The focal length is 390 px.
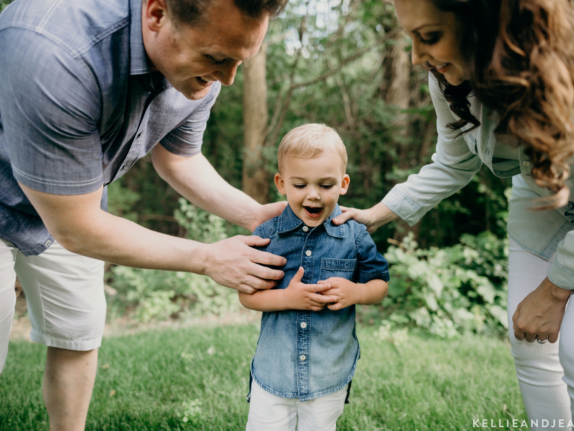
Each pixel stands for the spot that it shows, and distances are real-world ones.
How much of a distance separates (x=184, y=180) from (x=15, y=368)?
2.50 m

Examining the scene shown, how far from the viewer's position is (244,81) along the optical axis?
6549 millimetres

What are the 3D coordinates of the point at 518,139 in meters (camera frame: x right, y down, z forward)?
(0.75, -0.24, 1.24)

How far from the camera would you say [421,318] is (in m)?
4.19

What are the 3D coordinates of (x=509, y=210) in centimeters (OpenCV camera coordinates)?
(110, -2, 190)

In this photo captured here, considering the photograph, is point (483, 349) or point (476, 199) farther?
point (476, 199)

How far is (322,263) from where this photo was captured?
1779 mm

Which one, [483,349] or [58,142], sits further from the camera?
[483,349]

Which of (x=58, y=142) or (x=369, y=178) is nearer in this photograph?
(x=58, y=142)

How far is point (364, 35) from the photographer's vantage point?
6.87m

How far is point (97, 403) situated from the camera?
2.83 meters

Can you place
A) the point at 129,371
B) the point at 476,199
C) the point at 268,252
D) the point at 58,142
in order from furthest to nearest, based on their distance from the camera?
the point at 476,199 → the point at 129,371 → the point at 268,252 → the point at 58,142

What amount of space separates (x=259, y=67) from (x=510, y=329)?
5659mm

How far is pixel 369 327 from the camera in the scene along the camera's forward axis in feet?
14.4

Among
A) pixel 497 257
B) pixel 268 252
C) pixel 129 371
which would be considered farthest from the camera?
pixel 497 257

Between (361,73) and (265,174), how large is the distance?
2.75 metres

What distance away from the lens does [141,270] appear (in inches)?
225

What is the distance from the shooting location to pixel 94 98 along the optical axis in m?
1.46

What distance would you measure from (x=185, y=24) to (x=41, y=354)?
3.63m

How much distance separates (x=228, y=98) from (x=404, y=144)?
13.0 ft

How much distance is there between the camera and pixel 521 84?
3.68 ft

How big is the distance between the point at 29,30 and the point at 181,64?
49 centimetres

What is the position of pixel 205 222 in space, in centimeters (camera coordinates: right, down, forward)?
(-125, 11, 606)
